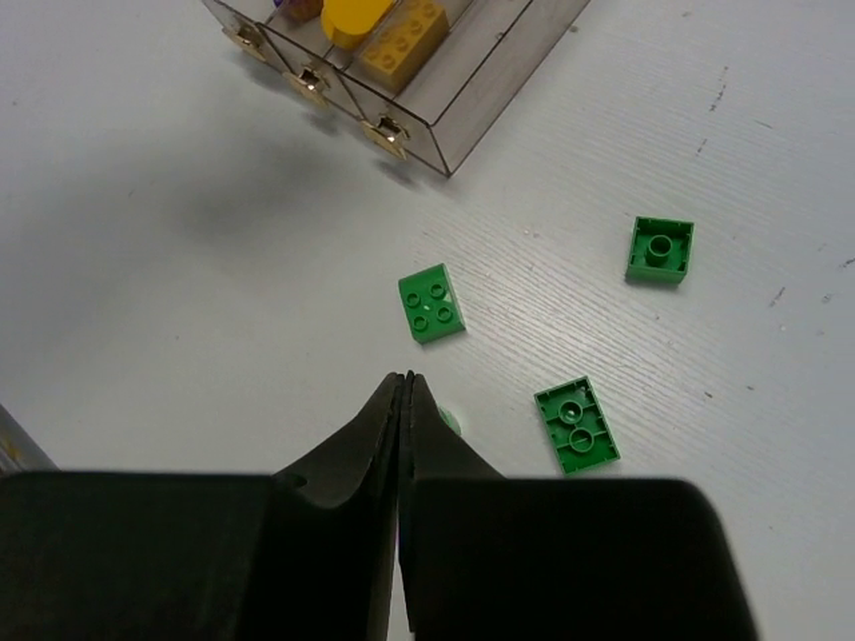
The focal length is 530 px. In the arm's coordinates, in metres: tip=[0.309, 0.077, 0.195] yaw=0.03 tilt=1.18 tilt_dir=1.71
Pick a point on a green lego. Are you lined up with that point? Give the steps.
Green lego: at (577, 428)
Spot straight below the gripper: (490, 437)
Error right in the picture ~ 0.051 m
Error up in the picture ~ 0.002 m
Picture right, in the arm's axes = (cos(yaw), sin(yaw)) = (cos(0.03), sin(0.03)) = (1.000, 0.030)
Picture up, in the arm's axes = (-sin(yaw), cos(yaw)) = (-0.030, 1.000)
Move = error right * picture right + error up * picture up = 0.051 * (1.000, 0.030) + 0.002 * (-0.030, 1.000) = (0.051, 0.004) m
New position = tip + move = (0.309, 0.077) + (0.051, 0.004) = (0.360, 0.081) m
Distance to move = sqrt(0.051**2 + 0.004**2) = 0.051 m
Lined up (within 0.02 m)? 0.051 >= 0.02, so no
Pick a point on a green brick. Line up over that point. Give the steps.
Green brick: at (660, 250)
Spot straight below the gripper: (490, 437)
Error right in the picture ~ 0.105 m
Error up in the picture ~ 0.106 m
Picture right, in the arm's axes = (cos(yaw), sin(yaw)) = (cos(0.03), sin(0.03)) = (1.000, 0.030)
Picture up, in the arm's axes = (-sin(yaw), cos(yaw)) = (-0.030, 1.000)
Move = error right * picture right + error up * picture up = 0.105 * (1.000, 0.030) + 0.106 * (-0.030, 1.000) = (0.102, 0.109) m
New position = tip + move = (0.309, 0.077) + (0.102, 0.109) = (0.411, 0.186) m
Distance to move = sqrt(0.102**2 + 0.109**2) = 0.149 m
Lined up before moving (within 0.02 m)? 0.149 >= 0.02, so no
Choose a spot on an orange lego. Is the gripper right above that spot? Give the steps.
Orange lego: at (414, 34)
Spot straight below the gripper: (490, 437)
Error right in the picture ~ -0.044 m
Error up in the picture ~ 0.283 m
Picture right, in the arm's axes = (cos(yaw), sin(yaw)) = (cos(0.03), sin(0.03)) = (1.000, 0.030)
Picture up, in the arm's axes = (-sin(yaw), cos(yaw)) = (-0.030, 1.000)
Move = error right * picture right + error up * picture up = -0.044 * (1.000, 0.030) + 0.283 * (-0.030, 1.000) = (-0.052, 0.282) m
New position = tip + move = (0.309, 0.077) + (-0.052, 0.282) = (0.257, 0.359) m
Distance to move = sqrt((-0.052)**2 + 0.282**2) = 0.287 m
Lined up (within 0.02 m)? 0.287 >= 0.02, so no
